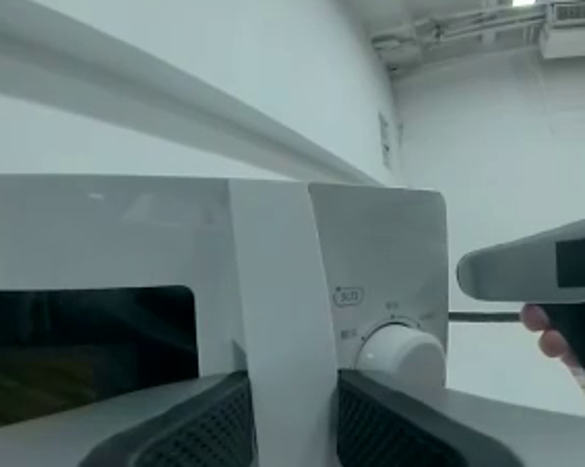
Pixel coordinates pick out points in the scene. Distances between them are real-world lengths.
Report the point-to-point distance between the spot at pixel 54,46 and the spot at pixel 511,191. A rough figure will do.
373cm

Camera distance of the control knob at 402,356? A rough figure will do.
11cm

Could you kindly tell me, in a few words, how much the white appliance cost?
Sorry, the photo can't show that.

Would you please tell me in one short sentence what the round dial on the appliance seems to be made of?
It seems to be made of white plastic.

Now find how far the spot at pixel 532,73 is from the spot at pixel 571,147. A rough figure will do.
94cm

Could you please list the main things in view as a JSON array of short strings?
["white microwave-like appliance", "round white knob", "dark window", "black textured gripper fingers", "grey device at the right", "person's fingers", "white walls", "ceiling pipes"]

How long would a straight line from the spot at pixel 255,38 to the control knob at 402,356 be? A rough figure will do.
131cm

